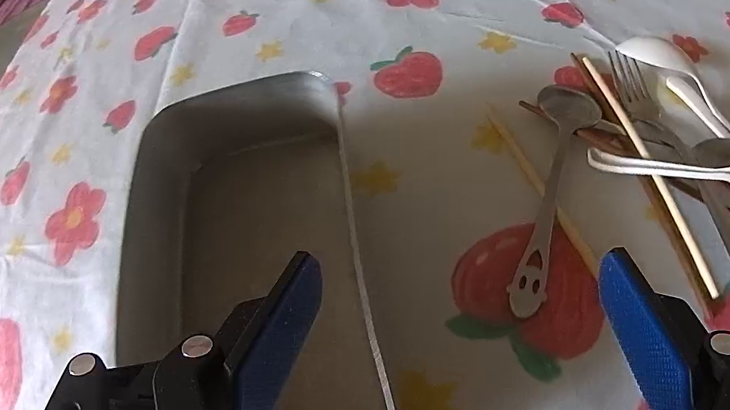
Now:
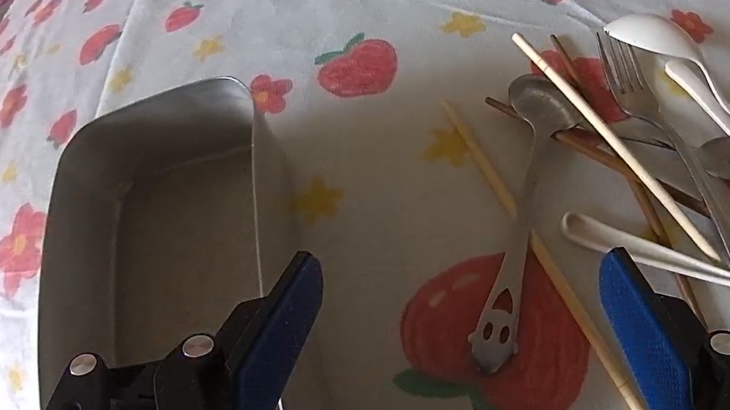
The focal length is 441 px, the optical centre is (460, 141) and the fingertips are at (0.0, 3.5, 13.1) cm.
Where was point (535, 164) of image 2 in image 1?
[560, 154]
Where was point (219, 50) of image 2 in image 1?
[280, 54]
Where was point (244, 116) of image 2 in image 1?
[324, 106]
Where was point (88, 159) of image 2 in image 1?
[168, 139]
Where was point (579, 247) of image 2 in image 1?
[596, 220]
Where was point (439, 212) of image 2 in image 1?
[482, 190]
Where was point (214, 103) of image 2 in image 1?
[295, 93]
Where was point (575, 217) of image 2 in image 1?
[593, 196]
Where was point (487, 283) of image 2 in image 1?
[522, 246]
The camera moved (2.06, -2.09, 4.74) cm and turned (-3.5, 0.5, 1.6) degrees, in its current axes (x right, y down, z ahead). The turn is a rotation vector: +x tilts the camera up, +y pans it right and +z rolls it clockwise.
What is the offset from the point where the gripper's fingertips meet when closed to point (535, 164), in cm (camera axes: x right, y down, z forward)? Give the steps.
Match in image 1: (560, 154)
Lens distortion: small
With the camera's turn undone = (560, 154) rotated by (3.5, -0.5, -1.6) degrees = (556, 124)
Shift in y = 124 − 164 = -40 px
Pixels from centre = 124 − 141 = -17 px
Depth = (focal length × move down − pixels from centre × move ahead) / shift = (441 × (-2.09) − (-17) × 4.74) / (-40) = (-921.69 − (-80.58)) / (-40) = -841.11 / (-40) = 21.0 cm
Right of the camera = (x − centre x) × depth / focal length = (535 − 460) × 21.0 / 441 = 3.6 cm
Down from the camera = (y − centre y) × depth / focal length = (164 − 141) × 21.0 / 441 = 1.1 cm
Offset = (right, down, depth) − fingertips = (3.6, 1.1, 21.0) − (0.0, 3.5, 13.1) = (3.6, -2.4, 7.9) cm
Between the fingers? no
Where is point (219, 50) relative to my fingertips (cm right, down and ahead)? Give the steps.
Match in image 1: (280, 54)
Lens distortion: too large to triangulate
Estimated depth ≈ 27.2 cm
Right of the camera ≈ -17.0 cm
Down from the camera ≈ -6.4 cm
Offset = (right, down, depth) − fingertips = (-17.0, -6.4, 27.2) − (0.0, 3.5, 13.1) = (-17.0, -9.9, 14.1) cm
Between the fingers? no
